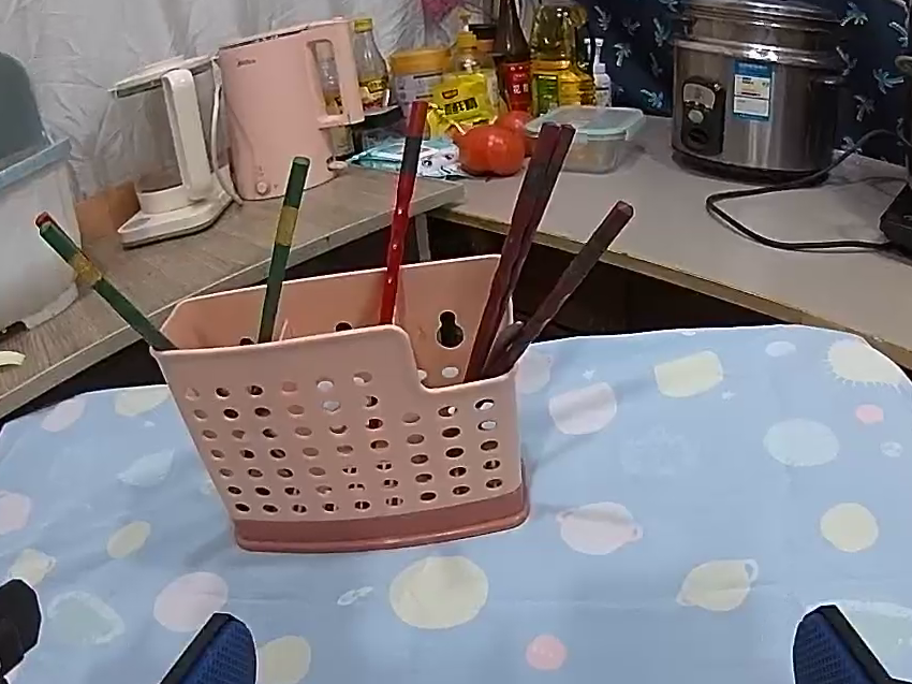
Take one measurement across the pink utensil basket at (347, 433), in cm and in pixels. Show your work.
Real size ≈ 15.9 cm
Edges: (324, 276), (359, 549)
Size in the image = √((359 − 324)² + (549 − 276)²) = 275 px
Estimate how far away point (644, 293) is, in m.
0.77
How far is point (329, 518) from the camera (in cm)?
37.3
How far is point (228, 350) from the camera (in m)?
0.29
